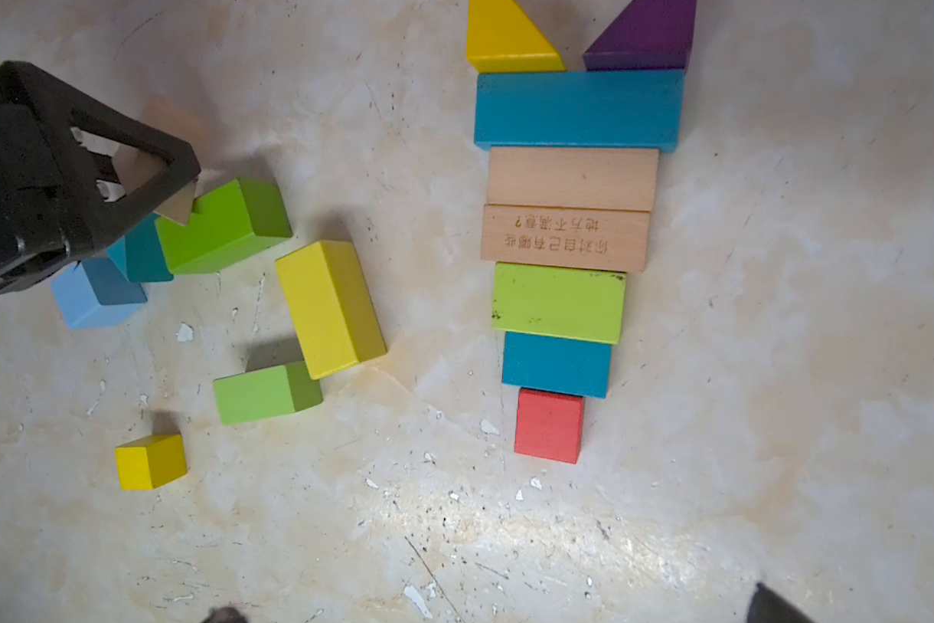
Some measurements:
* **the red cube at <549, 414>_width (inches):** 1.2
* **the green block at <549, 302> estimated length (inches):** 2.3
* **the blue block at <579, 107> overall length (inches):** 3.5
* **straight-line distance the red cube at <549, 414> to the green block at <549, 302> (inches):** 1.9
